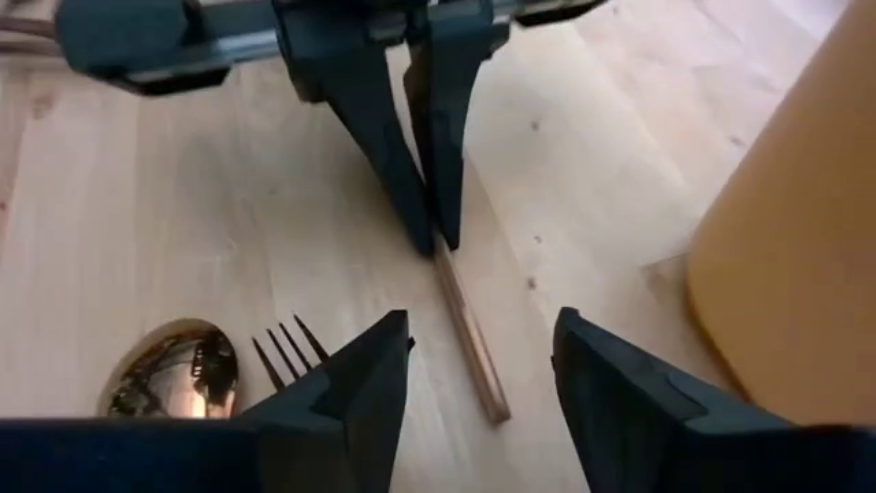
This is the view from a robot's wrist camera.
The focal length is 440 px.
sideways move to the spoon: 99mm to the left
the long handle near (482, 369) distance (gripper tips): 52mm
the spoon distance from viewpoint: 144mm
